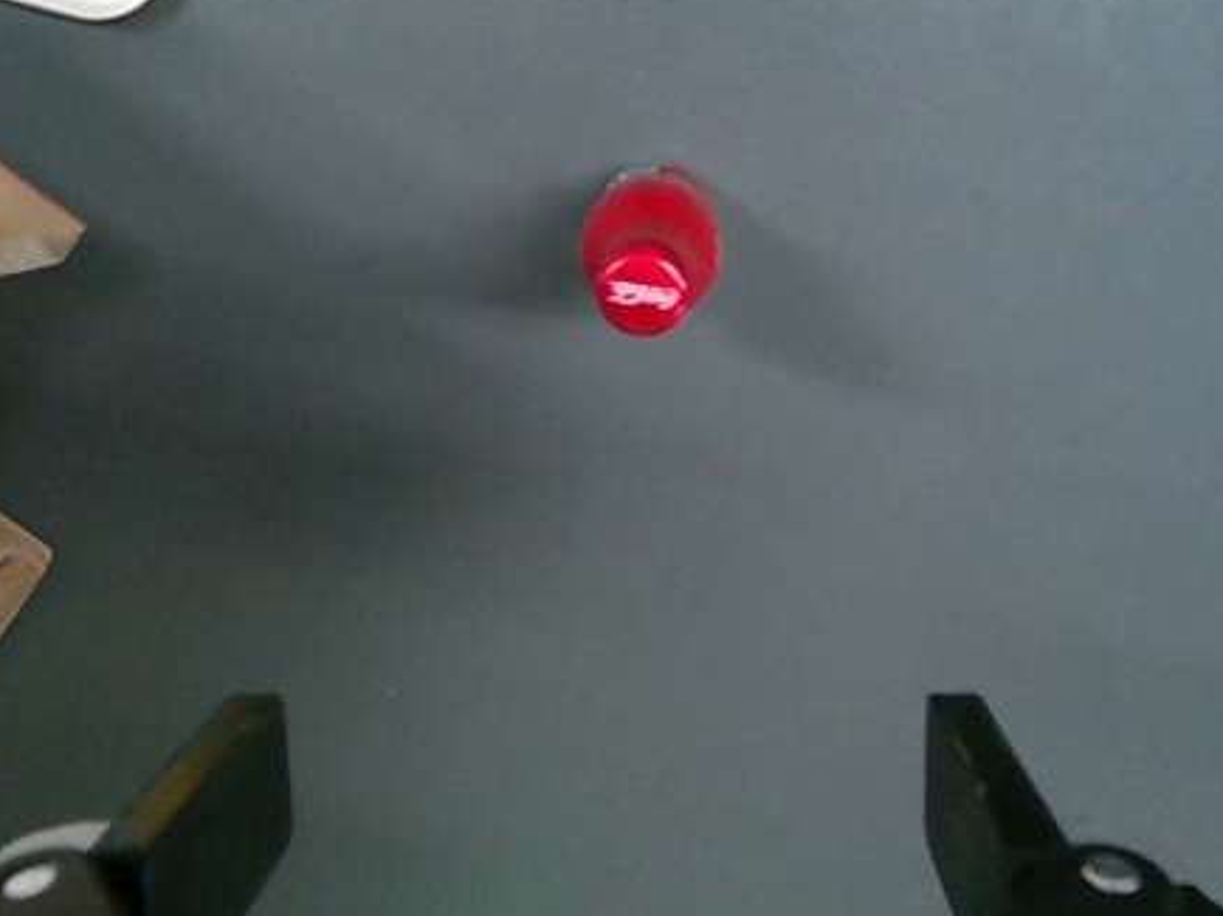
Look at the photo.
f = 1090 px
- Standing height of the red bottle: 19.0cm
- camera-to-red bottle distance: 34.1cm
